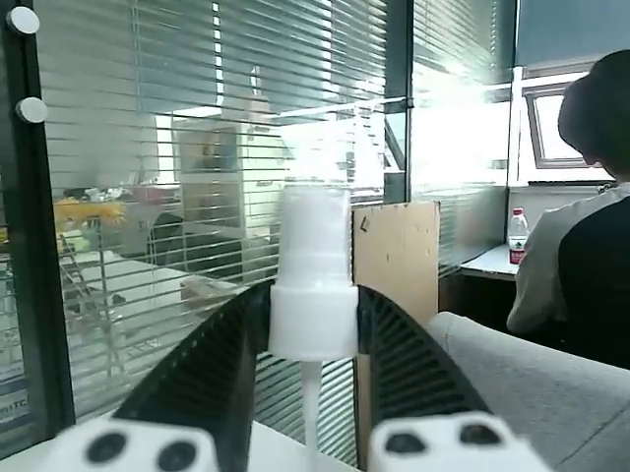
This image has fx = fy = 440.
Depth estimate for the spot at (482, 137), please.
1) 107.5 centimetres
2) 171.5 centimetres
2) 171.5 centimetres
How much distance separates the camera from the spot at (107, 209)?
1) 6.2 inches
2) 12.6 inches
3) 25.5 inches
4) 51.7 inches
3) 25.5 inches
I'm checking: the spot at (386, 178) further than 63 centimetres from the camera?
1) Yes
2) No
1) Yes
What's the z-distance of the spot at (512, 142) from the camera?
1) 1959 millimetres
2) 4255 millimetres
1) 1959 millimetres
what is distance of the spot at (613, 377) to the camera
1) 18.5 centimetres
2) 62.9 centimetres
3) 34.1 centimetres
3) 34.1 centimetres
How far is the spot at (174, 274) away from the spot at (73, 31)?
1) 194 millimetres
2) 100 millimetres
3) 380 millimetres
3) 380 millimetres
